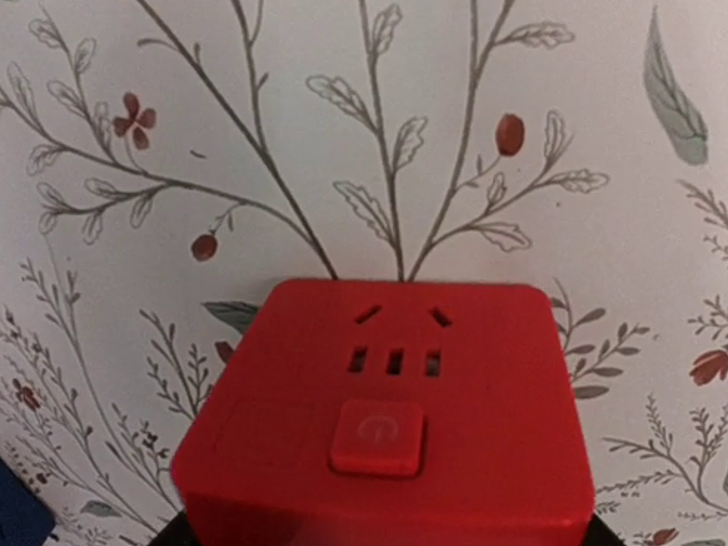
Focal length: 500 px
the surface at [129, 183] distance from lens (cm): 11
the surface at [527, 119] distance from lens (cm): 9
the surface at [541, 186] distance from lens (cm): 9
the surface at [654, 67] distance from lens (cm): 8
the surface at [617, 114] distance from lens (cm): 8
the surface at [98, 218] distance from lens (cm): 12
